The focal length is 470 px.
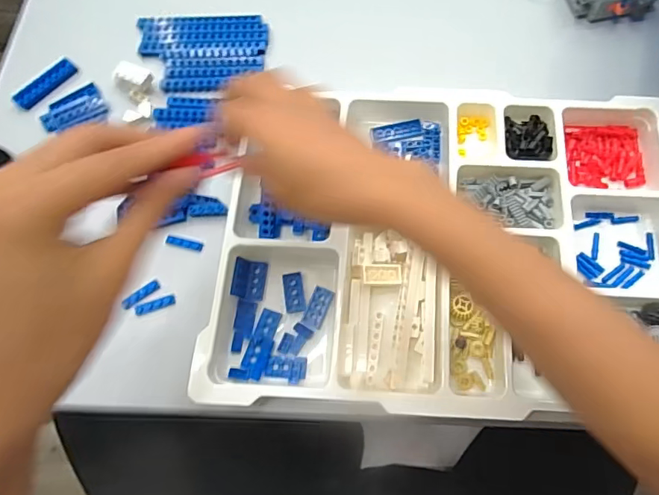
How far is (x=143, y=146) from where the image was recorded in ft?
0.721

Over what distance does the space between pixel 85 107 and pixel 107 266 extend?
30.4cm

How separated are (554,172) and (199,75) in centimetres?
34.4

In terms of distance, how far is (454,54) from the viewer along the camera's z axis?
18.92 inches

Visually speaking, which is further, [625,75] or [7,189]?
[625,75]

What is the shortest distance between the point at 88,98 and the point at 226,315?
26.2 cm

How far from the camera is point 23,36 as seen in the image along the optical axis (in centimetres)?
48.5

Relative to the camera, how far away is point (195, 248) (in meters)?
0.423

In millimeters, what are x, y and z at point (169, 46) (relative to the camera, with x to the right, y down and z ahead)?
(-156, -200, 471)

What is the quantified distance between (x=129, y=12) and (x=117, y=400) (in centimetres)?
36.9

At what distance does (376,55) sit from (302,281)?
0.859ft

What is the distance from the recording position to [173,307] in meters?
0.416

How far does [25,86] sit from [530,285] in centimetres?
48.8

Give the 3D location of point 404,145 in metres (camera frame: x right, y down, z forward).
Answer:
(0.070, -0.092, 0.415)

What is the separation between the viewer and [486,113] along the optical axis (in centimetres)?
39.8

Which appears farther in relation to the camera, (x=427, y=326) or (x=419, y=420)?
(x=419, y=420)

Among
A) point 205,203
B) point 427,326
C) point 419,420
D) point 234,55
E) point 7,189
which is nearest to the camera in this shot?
point 7,189

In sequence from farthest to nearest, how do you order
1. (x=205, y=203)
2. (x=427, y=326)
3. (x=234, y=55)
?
(x=234, y=55) → (x=205, y=203) → (x=427, y=326)

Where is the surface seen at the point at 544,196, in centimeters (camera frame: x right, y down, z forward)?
(18.4, -4.3, 38.1)

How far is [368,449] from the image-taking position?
0.567 meters

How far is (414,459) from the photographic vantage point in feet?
1.823

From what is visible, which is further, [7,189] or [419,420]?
[419,420]

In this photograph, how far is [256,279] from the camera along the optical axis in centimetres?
40.5
